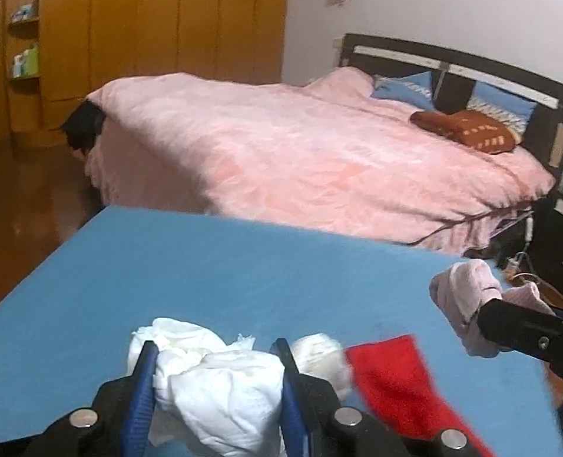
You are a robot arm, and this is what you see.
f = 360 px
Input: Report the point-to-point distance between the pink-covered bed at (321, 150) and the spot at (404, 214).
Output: It comes to 22.4cm.
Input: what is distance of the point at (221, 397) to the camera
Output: Roughly 8.7cm.
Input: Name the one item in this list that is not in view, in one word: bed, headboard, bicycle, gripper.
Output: bicycle
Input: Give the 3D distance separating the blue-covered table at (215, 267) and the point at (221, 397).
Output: My estimate is 30.4cm.
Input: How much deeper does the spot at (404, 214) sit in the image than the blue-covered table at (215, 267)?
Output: 36.5cm behind.
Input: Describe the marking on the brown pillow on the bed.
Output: small light spots
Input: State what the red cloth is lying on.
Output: the blue tabletop
